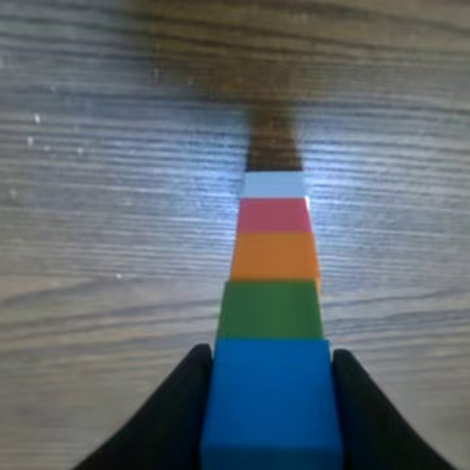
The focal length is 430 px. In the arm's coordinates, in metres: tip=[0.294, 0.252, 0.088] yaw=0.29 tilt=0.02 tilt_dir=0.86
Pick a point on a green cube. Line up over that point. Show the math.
Green cube: at (269, 307)
Spot straight below the gripper: (269, 198)
Offset right in the image ≈ -0.001 m
Offset up in the image ≈ 0.012 m, after correcting for the viewing angle (in raw pixels, the point is below the landing spot)
Image right, in the arm's axes = (cos(yaw), sin(yaw)) = (cos(0.29), sin(0.29)) = (0.958, 0.286)
Image up, in the arm's axes = (-sin(yaw), cos(yaw)) = (-0.286, 0.958)
Move = offset right × image right + offset up × image up = -0.001 × (0.958, 0.286) + 0.012 × (-0.286, 0.958) = (-0.004, 0.011) m
Goal = tip + move = (0.294, 0.252) + (-0.004, 0.011) = (0.290, 0.263) m
Length of the move = √((-0.004)² + 0.011²) = 0.012 m
Lined up already (within 0.02 m)? 0.012 < 0.02, so yes
